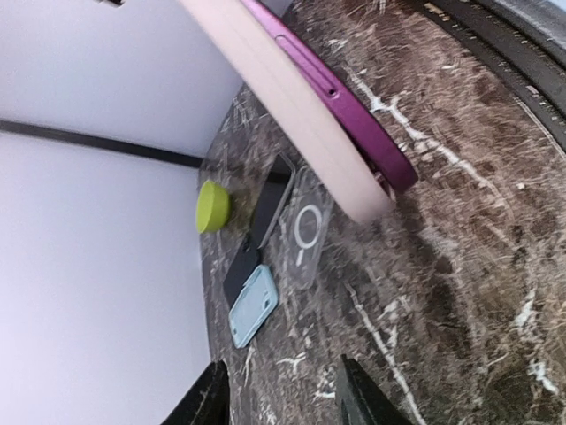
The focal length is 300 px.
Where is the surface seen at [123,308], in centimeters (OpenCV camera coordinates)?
(-35.7, 22.3, 62.6)

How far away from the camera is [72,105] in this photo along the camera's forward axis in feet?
2.335

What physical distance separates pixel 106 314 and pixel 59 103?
610mm

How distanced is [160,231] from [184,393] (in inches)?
16.91

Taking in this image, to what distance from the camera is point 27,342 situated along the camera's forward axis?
1.507 feet

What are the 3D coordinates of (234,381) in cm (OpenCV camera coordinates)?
(-7.6, 31.1, 50.2)

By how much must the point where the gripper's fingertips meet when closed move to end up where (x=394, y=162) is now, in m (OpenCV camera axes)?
(0.023, -0.065, -0.031)

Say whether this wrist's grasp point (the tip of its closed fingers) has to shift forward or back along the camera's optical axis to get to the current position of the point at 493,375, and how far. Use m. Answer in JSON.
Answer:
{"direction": "forward", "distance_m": 0.065}

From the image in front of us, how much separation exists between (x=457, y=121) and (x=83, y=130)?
0.966 m

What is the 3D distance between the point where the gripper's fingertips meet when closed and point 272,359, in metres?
0.354

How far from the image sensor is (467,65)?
0.210m

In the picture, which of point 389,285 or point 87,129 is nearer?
point 389,285

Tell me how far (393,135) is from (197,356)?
24.87 inches

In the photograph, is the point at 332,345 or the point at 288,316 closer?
the point at 332,345

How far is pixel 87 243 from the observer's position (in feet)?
2.171

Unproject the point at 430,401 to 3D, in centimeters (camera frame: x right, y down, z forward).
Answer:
(12.9, 15.6, 19.6)

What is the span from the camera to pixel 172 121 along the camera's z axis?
856 millimetres

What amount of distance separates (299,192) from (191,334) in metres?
0.475

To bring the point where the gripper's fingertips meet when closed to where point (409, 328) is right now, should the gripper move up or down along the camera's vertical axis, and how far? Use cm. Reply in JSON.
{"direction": "down", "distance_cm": 4.7}

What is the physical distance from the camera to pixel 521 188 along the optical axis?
0.167 m

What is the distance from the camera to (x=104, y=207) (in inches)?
29.17

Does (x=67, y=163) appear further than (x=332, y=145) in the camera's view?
Yes

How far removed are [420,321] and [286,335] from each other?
211 mm

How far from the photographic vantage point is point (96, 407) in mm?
466

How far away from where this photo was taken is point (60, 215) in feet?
2.156

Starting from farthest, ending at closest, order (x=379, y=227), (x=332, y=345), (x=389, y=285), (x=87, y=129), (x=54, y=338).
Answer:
(x=87, y=129) > (x=54, y=338) > (x=332, y=345) > (x=379, y=227) > (x=389, y=285)

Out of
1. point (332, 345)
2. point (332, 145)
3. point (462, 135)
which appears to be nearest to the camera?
point (332, 145)
